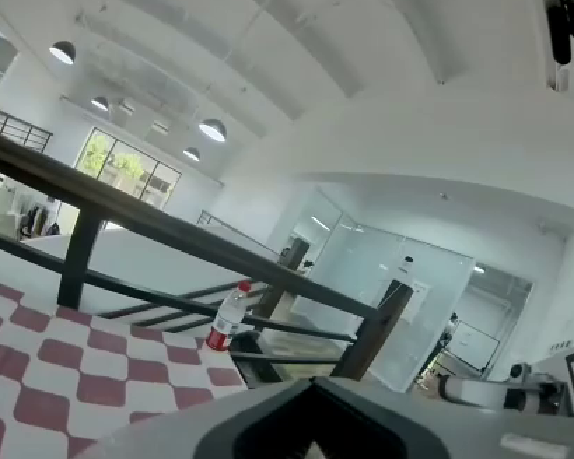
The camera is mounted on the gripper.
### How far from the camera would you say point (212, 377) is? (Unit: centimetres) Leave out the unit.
41.5

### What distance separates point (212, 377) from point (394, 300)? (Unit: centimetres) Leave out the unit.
150.3

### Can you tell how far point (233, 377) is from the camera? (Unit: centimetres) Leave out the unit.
45.4

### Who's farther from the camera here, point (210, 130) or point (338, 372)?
point (210, 130)

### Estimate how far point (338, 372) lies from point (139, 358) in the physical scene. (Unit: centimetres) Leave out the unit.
139.5

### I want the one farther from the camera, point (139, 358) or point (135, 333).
point (135, 333)

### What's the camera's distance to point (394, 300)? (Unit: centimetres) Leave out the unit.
148.1

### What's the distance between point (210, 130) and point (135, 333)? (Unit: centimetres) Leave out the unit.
425.7

